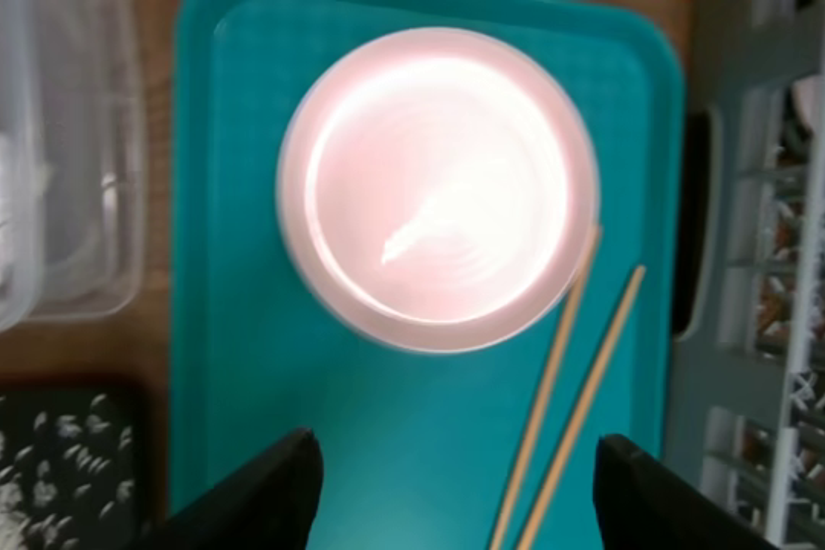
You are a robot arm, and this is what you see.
(1) How far must I push the gripper forward so the fingertips line up with the white bowl @ x=439, y=167? I need it in inches. Digits only.
Solution: 9.1
(2) How far do I need to slide sideways to line up with the white bowl @ x=439, y=167? I need it in inches. Digits only. Use signs: + is right.
Solution: -0.5
